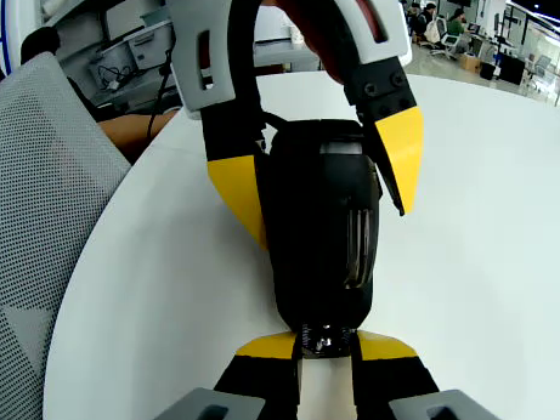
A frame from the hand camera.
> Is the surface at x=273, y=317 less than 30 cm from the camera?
yep
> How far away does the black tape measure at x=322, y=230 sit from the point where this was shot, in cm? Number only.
9.5
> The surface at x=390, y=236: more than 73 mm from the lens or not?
yep
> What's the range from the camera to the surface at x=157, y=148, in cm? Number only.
29.2
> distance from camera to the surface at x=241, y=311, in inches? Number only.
5.4
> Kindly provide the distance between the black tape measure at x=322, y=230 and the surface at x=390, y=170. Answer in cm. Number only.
4.0
